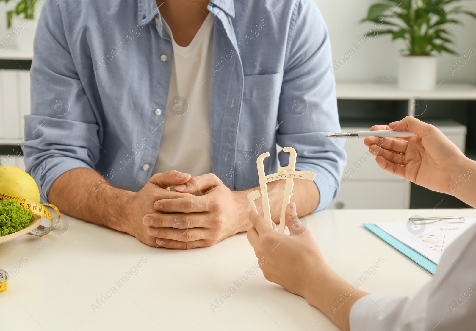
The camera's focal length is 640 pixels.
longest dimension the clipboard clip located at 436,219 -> ~9.7 cm.
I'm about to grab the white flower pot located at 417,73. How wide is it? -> ~12.4 cm.
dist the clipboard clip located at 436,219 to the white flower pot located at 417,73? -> ~106.4 cm.
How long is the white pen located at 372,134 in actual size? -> ~14.5 cm.
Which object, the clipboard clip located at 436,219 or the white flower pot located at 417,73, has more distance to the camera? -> The white flower pot.
